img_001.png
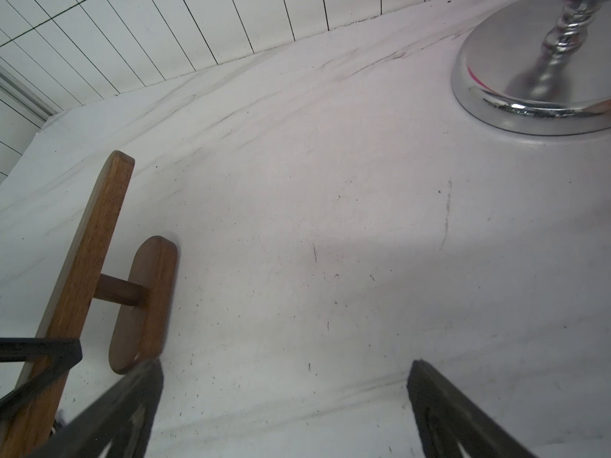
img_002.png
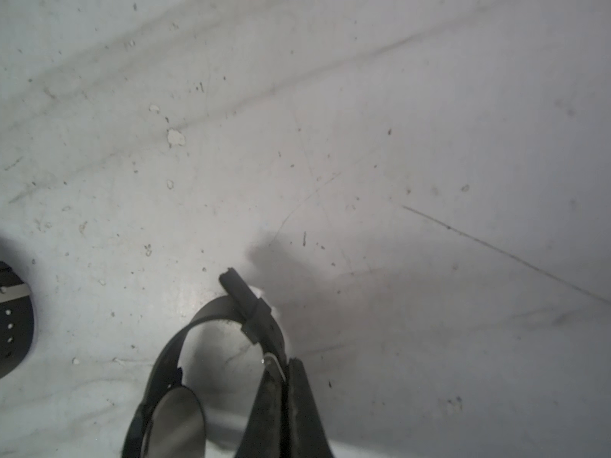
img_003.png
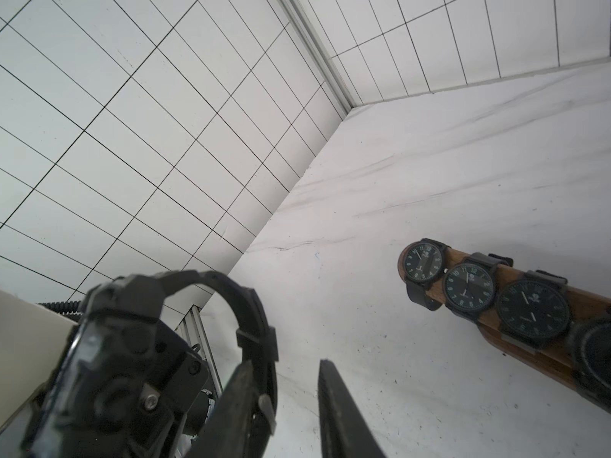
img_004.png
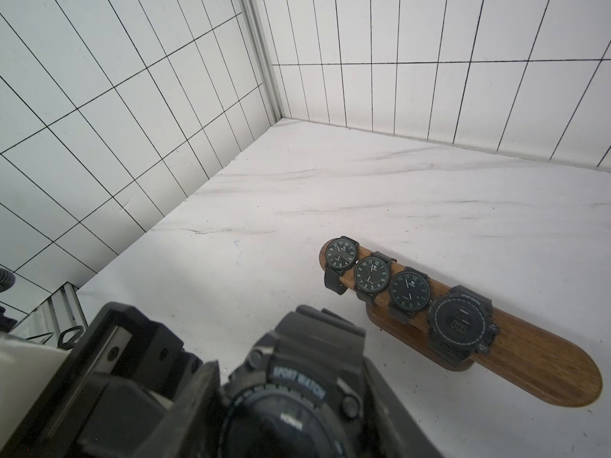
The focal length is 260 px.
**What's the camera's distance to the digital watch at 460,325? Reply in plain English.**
From the viewpoint of this photo, the digital watch at 460,325 is 250 millimeters away.

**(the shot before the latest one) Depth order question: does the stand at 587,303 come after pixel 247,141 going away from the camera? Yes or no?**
no

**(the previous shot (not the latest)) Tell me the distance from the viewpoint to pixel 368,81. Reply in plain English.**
The image puts pixel 368,81 at a depth of 694 millimeters.

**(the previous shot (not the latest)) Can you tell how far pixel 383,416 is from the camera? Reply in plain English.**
In camera coordinates, pixel 383,416 has a depth of 301 millimeters.

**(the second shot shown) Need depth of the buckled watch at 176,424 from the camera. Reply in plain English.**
The z-distance from the camera to the buckled watch at 176,424 is 101 millimeters.

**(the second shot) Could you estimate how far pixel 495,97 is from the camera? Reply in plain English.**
From the lens, pixel 495,97 is about 91 millimeters away.

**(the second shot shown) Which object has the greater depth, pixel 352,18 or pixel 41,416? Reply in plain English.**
Comparing how far pixel 352,18 and pixel 41,416 are from the camera, the farther is pixel 41,416.

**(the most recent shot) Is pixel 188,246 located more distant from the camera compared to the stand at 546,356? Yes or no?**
yes

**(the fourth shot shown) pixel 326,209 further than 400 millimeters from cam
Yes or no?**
yes

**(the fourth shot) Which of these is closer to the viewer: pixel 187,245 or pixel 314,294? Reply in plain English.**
Of pixel 187,245 and pixel 314,294, the shallower in depth is pixel 314,294.

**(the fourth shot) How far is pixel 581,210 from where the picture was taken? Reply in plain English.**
In camera coordinates, pixel 581,210 has a depth of 401 millimeters.

